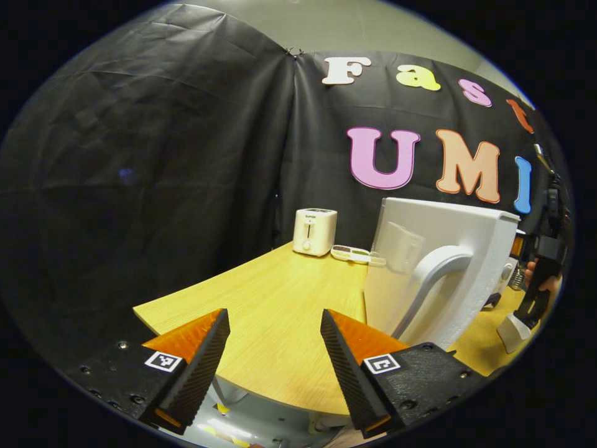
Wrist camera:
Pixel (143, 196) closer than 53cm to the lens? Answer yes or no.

yes

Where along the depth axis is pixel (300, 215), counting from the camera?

approximately 62.3cm

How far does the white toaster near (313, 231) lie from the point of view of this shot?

approximately 61.2cm

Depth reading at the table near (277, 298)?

approximately 33.2cm

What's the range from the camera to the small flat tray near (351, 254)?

approximately 66.4cm

